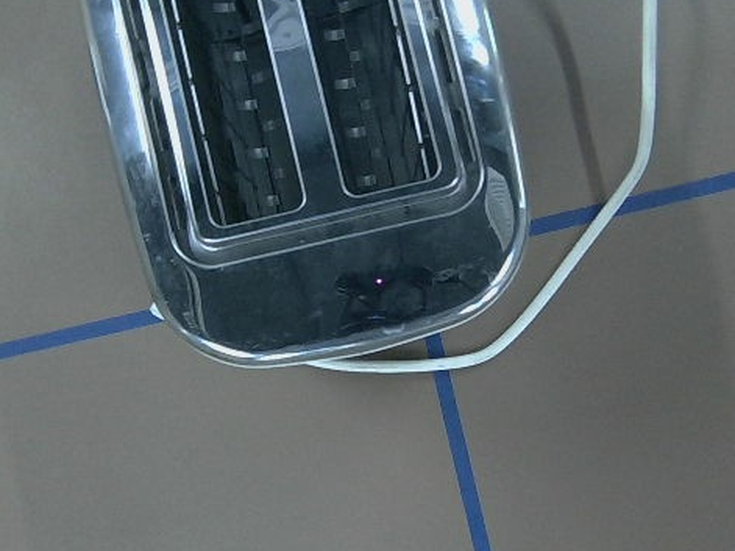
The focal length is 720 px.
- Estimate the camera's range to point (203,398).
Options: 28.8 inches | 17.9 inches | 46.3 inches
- 17.9 inches
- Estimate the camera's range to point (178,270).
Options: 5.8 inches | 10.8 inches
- 10.8 inches
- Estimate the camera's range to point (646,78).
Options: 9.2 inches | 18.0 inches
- 18.0 inches
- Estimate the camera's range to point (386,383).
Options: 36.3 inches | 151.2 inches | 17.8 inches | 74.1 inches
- 17.8 inches
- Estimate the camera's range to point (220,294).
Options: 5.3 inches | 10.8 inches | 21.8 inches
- 10.8 inches
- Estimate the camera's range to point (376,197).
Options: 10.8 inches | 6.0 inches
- 10.8 inches
